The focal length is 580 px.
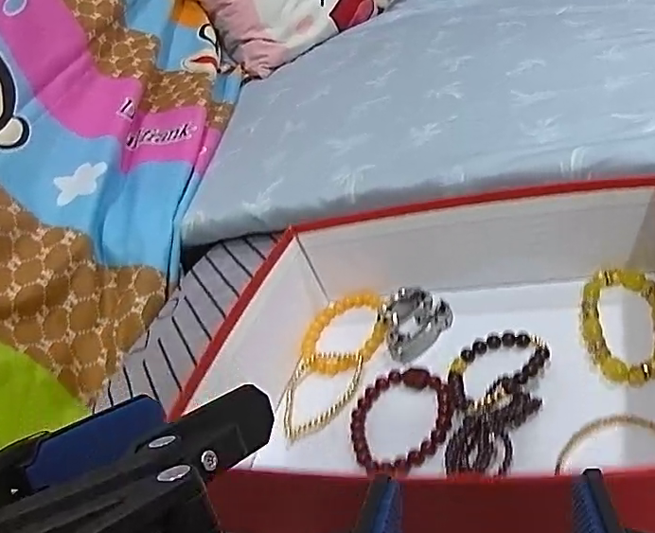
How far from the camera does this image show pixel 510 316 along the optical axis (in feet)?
1.052

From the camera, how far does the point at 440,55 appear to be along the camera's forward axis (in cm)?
68.2

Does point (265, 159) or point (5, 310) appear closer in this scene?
point (5, 310)

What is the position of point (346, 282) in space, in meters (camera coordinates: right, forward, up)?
(0.013, 0.390, -0.011)

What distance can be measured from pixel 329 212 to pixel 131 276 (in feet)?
0.689

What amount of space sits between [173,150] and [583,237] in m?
0.484

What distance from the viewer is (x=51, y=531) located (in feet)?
0.280

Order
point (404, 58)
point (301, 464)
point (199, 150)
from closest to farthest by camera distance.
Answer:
point (301, 464)
point (199, 150)
point (404, 58)

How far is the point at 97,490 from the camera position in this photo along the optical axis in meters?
0.101

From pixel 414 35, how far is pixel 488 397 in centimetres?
68.7

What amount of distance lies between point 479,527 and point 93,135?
0.620m

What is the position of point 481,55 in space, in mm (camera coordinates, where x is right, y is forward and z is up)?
(164, 633, 248)

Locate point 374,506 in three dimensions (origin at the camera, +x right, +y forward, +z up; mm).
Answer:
(8, 105, -45)

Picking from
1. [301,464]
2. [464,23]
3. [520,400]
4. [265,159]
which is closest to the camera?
[520,400]

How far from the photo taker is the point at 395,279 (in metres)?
0.373

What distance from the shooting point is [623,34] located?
559 millimetres

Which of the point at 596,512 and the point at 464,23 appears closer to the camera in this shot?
the point at 596,512

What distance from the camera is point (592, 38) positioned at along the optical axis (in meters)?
0.577

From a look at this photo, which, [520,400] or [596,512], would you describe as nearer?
[596,512]

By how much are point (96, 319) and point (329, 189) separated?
0.261 metres

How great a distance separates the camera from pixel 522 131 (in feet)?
1.428

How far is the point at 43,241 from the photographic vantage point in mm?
537

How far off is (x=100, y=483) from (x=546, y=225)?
0.274 m
